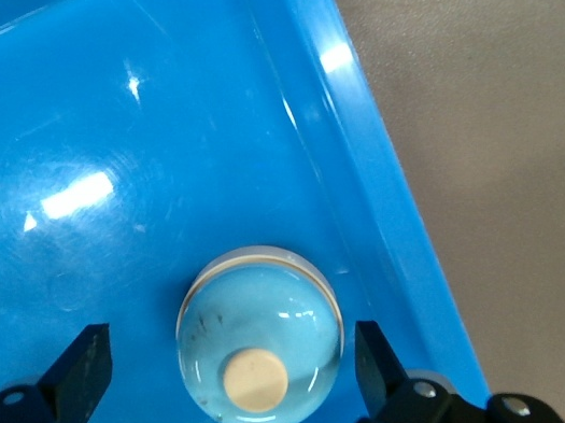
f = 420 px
The straight-line distance between the gripper tips and the bell is 0.03m.
